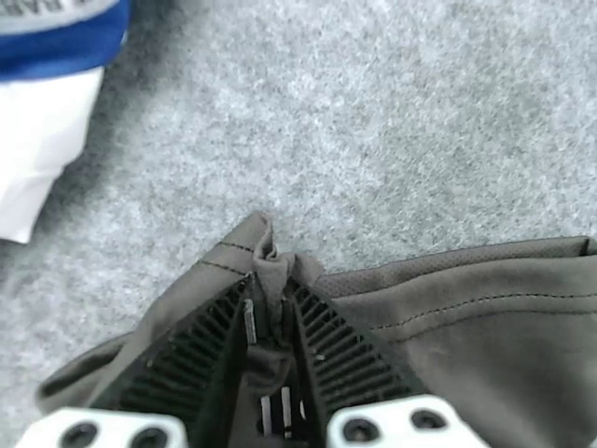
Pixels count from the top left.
the olive shirt at (448,309) distance to camera - 0.135 metres
viewer distance to the blue shirt at (56,38) - 0.086 metres
pixel (229,316)/pixel (445,154) farther from lens - Pixel (445,154)
depth reading for pixel (593,178) - 0.145 metres
